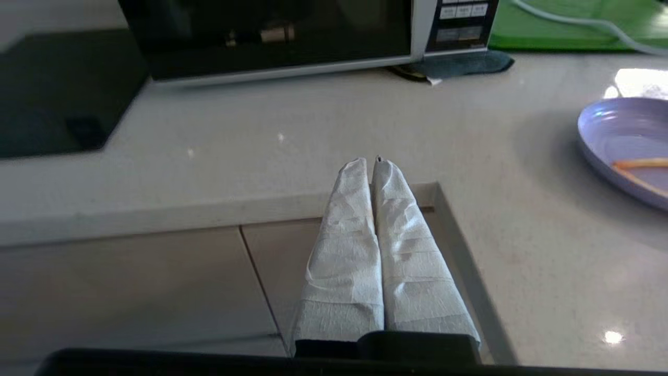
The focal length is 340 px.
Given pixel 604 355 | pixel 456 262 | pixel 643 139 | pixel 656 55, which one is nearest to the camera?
pixel 604 355

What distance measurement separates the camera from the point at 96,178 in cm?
37.7

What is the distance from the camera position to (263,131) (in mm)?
417

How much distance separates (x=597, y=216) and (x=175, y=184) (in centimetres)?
42.0

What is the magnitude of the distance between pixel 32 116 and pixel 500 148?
2.013 feet

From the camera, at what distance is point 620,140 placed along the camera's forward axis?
15.16 inches

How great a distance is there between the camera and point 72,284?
1.318ft

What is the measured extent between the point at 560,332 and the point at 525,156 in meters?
0.19

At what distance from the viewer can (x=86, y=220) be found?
34.0cm

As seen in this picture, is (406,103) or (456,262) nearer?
(456,262)

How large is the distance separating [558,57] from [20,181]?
2.478 ft

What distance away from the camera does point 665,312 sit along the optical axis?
24.4 cm

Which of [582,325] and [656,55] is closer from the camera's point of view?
[582,325]

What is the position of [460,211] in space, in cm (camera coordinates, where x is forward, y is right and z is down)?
(31.0, 11.6, 2.0)

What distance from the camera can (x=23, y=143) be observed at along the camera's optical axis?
0.42 metres

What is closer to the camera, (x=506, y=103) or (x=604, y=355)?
(x=604, y=355)

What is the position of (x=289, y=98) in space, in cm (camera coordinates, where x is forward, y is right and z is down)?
(47.0, -6.5, -12.8)

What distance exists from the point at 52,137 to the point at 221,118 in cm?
21.5

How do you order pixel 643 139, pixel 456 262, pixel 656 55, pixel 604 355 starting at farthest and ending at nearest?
pixel 656 55
pixel 643 139
pixel 456 262
pixel 604 355

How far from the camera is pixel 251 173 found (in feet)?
1.19

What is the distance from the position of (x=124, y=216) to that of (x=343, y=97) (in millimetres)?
300

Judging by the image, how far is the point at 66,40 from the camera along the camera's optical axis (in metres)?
0.62

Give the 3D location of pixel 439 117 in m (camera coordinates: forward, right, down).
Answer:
(0.411, 0.129, -0.088)
